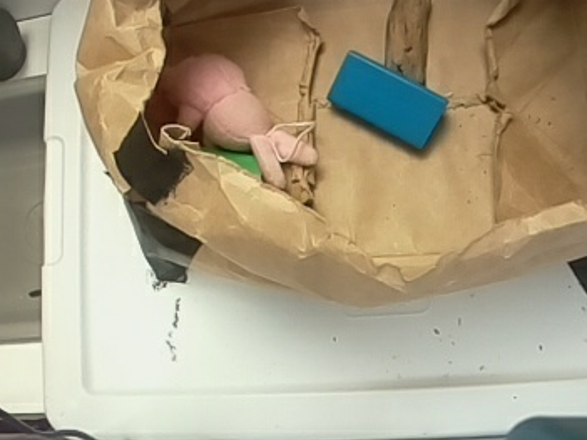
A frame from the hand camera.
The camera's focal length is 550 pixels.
Prompt: Suppose the blue block at (x=368, y=92) is to be moved into the pink plush toy at (x=209, y=92)'s column of the photo. Is the needed shift toward the left?
Response: yes

Prompt: Which arrow key, left or right, moves a cursor on this image from the blue block at (x=368, y=92) toward the pink plush toy at (x=209, y=92)?
Response: left

Prompt: If a crop mistakenly cut the part of the brown paper bag at (x=562, y=148) out of the photo, which half was removed, left or right?
Response: right

